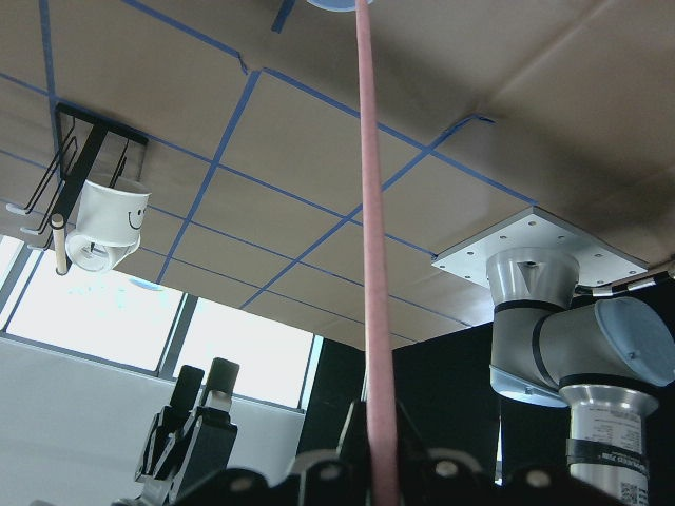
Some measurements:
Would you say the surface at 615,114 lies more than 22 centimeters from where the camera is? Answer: Yes
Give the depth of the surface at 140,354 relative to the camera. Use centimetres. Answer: 260.5
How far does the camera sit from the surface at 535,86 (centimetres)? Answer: 52.2
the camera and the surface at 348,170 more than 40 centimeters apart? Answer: Yes
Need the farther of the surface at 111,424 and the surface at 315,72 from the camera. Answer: surface at 111,424
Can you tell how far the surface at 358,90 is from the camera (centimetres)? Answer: 57.3
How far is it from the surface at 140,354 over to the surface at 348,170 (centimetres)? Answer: 228.2
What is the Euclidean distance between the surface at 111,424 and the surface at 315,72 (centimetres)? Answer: 238.3
